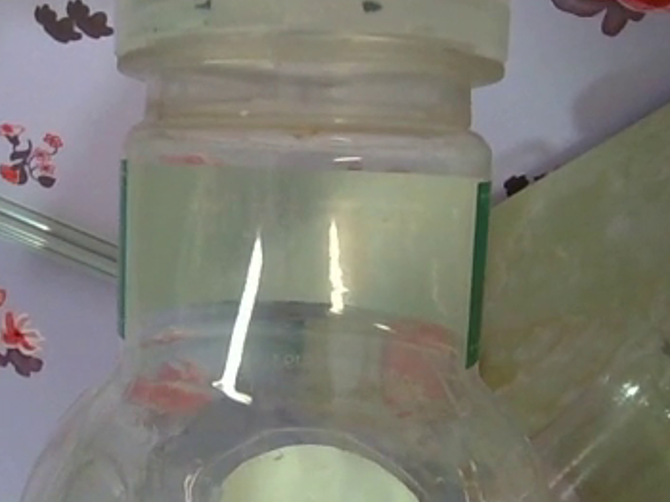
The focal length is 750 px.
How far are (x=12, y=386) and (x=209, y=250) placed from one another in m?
0.80

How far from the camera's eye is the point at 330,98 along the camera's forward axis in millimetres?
78

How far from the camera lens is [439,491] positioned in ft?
0.23

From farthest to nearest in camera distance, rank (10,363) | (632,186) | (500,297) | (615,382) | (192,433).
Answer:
(10,363)
(500,297)
(632,186)
(615,382)
(192,433)

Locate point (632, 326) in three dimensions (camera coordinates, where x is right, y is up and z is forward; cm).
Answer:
(19.6, -5.1, 51.5)

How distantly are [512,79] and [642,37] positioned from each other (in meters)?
0.09

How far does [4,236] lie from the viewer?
842 mm

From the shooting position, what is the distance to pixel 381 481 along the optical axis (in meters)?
0.07

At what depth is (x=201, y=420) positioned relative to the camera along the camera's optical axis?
7.0 centimetres

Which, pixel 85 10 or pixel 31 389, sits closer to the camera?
pixel 85 10

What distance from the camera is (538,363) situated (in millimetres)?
574

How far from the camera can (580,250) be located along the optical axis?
0.59 m

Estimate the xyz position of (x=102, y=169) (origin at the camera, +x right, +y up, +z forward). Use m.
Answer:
(-0.245, 0.086, 0.768)

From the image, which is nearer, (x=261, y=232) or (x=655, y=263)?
(x=261, y=232)

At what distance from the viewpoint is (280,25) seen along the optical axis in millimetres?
77

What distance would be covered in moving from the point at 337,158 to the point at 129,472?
0.04m

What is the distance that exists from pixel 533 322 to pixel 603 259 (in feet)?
0.24
